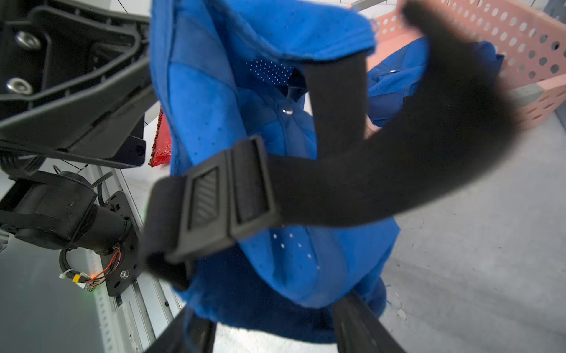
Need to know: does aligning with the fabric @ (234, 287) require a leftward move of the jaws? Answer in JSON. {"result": true}
